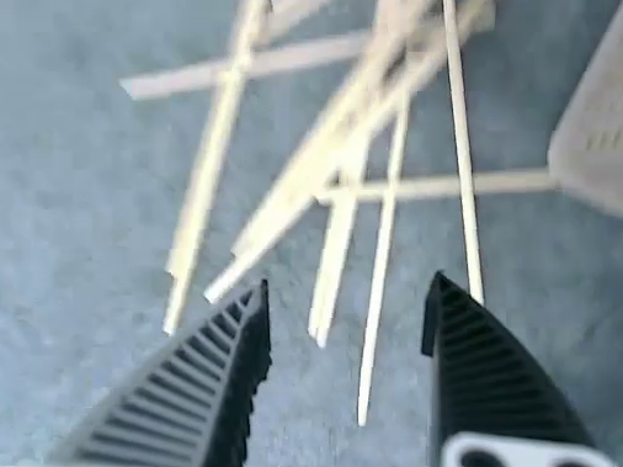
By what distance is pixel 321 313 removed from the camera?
1.048ft

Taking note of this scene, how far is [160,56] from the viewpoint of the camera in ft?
1.12

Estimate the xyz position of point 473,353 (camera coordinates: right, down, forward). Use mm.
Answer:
(30, 22, 103)

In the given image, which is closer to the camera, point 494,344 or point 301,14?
point 494,344

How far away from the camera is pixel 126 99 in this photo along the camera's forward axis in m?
0.35

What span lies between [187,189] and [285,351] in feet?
0.37

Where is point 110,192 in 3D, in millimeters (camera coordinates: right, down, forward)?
(-128, -26, 358)

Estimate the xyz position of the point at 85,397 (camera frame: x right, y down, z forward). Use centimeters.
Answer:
(-14.5, 10.5, 36.7)

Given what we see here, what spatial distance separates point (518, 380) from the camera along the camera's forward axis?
95mm

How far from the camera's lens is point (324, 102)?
31.6 centimetres

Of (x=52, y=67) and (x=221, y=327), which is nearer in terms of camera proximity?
(x=221, y=327)

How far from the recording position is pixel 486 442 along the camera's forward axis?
0.256 feet

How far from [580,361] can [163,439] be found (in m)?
0.25

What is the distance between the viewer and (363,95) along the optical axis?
311 millimetres

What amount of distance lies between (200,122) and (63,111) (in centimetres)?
9.8

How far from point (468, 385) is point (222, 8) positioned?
29.6 centimetres

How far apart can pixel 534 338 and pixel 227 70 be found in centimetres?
22.8

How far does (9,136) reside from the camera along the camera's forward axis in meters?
0.38

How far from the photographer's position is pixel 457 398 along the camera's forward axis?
0.09 m

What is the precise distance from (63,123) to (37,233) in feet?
0.24

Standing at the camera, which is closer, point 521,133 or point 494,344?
point 494,344
